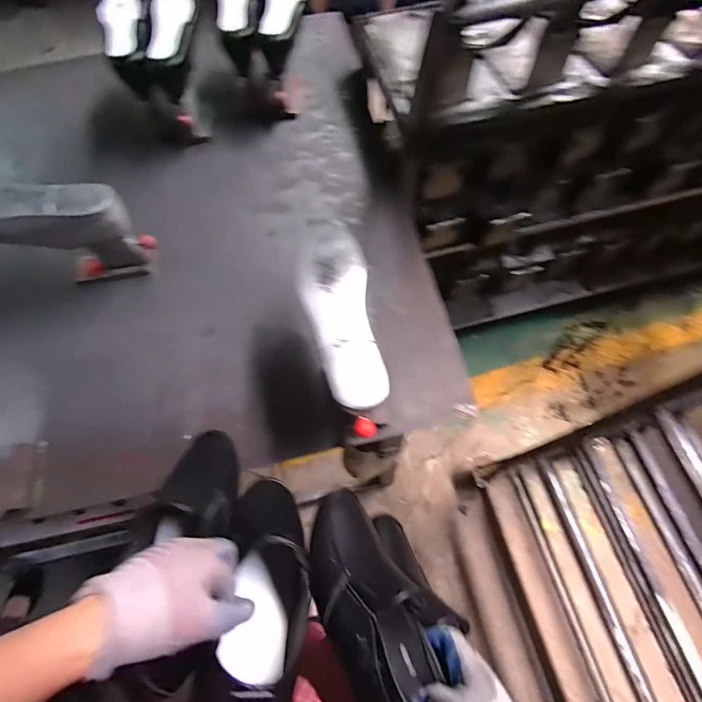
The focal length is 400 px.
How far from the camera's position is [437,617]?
1.414 ft

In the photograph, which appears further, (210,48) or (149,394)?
(210,48)

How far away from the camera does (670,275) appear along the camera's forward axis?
139.4cm

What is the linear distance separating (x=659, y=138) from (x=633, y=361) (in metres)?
0.771

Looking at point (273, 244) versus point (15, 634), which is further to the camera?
point (273, 244)

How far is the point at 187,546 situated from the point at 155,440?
1.402 ft

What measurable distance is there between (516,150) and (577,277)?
0.650m

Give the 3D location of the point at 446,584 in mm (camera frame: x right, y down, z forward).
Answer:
(281, 689, 1162)

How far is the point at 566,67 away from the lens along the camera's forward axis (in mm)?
818

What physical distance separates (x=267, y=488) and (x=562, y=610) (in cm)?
100.0

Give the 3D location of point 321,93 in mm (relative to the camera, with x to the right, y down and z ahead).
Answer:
(-73, -648, 1043)

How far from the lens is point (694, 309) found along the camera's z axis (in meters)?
1.458

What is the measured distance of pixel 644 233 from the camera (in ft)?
4.217

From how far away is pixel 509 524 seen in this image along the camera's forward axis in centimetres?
121.7

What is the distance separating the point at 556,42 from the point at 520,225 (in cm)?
45.7

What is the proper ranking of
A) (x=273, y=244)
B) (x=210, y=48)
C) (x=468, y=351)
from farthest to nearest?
(x=468, y=351) > (x=210, y=48) > (x=273, y=244)

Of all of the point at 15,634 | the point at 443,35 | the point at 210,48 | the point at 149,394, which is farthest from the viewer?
the point at 210,48

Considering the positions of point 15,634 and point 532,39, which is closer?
point 15,634

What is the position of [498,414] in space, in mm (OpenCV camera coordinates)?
(511, 221, 1374)

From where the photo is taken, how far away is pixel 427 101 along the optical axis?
2.315 ft

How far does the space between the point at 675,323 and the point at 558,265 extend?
0.554 meters

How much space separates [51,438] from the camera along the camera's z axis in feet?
2.219

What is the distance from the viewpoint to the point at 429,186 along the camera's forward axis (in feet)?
3.118
